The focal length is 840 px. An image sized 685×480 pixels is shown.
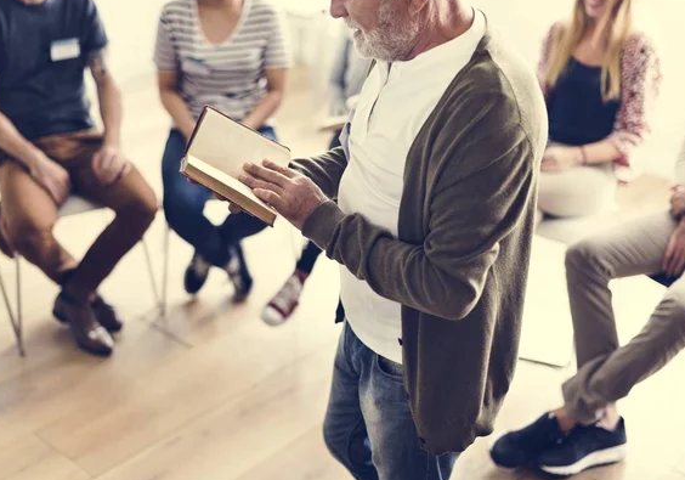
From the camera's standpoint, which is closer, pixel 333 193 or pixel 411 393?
pixel 411 393

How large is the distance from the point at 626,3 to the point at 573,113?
358mm

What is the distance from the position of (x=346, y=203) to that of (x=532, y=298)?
176 centimetres

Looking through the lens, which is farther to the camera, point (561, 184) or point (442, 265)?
point (561, 184)

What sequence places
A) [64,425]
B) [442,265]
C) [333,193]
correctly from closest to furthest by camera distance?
1. [442,265]
2. [333,193]
3. [64,425]

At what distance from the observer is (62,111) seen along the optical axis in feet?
8.84

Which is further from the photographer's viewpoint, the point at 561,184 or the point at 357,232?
the point at 561,184

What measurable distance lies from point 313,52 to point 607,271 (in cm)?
323

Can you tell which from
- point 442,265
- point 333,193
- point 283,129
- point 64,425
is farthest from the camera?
point 283,129

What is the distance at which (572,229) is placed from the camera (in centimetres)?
244

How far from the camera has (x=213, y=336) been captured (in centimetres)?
274

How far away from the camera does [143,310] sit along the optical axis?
2853 millimetres

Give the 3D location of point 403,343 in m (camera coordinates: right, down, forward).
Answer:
(0.10, 0.17, 1.35)

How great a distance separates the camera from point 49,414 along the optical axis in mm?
2365

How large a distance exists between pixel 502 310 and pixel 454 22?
1.53 ft

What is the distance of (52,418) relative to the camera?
7.72 feet

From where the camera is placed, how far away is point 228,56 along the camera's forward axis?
2.73m

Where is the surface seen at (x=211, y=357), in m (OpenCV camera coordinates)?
(-0.41, 0.37, 2.64)

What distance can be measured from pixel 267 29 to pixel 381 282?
66.7 inches

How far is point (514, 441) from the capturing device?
222 cm

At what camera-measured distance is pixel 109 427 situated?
2.33 meters

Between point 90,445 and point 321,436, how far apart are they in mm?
621

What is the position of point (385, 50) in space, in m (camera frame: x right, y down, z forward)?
(0.07, -0.29, 1.27)
